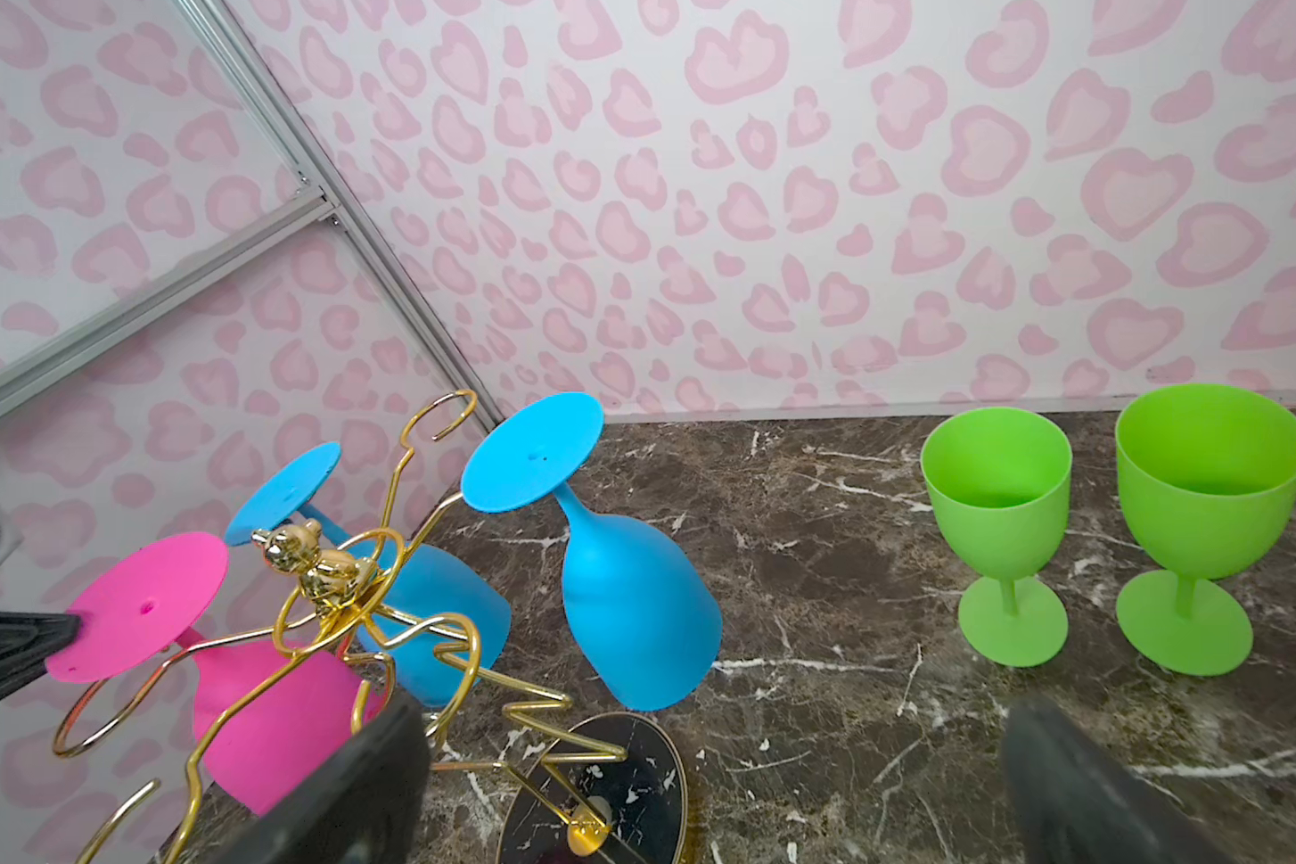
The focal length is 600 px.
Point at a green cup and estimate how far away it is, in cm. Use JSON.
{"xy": [997, 458], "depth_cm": 40.6}
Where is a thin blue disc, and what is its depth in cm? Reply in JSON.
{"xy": [534, 450], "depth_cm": 29.8}
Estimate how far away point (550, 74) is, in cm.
61.6
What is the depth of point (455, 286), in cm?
87.1
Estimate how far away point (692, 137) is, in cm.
60.3
